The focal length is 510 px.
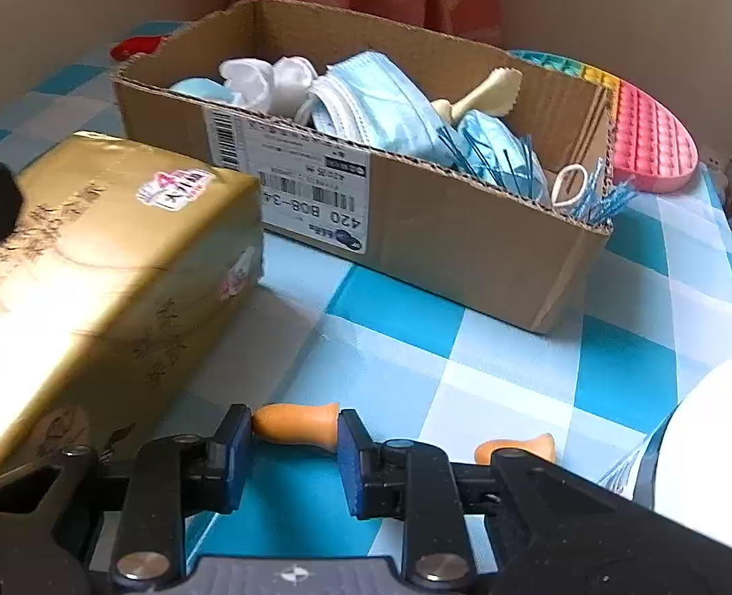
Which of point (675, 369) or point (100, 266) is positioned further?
point (675, 369)

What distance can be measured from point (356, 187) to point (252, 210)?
4.4 cm

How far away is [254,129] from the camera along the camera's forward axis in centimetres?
19.4

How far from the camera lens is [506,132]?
238 millimetres

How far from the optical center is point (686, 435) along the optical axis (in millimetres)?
110

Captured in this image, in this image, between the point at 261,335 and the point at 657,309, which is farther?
the point at 657,309

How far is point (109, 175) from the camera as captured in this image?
0.535 feet

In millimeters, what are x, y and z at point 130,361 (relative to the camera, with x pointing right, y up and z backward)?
(-68, -19, -135)

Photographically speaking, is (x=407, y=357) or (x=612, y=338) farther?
(x=612, y=338)

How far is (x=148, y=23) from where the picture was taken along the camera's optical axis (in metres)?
0.448

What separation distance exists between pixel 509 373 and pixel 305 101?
0.179m

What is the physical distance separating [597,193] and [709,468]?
123mm

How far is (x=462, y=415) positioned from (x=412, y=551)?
5.06 inches

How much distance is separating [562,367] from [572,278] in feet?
0.140

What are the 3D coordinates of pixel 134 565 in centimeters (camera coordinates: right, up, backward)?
(-2.8, -3.4, -5.3)

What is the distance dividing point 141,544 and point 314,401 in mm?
125

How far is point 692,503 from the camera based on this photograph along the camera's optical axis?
9.5 cm

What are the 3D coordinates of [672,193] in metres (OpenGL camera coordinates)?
(0.232, 0.077, -0.323)

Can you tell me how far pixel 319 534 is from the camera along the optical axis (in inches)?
5.90

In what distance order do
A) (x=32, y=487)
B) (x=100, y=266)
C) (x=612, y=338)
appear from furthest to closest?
1. (x=612, y=338)
2. (x=100, y=266)
3. (x=32, y=487)

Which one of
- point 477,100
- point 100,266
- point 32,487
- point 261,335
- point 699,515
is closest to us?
point 32,487

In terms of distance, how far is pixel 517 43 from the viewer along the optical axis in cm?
95.5

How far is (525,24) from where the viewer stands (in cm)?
91.7
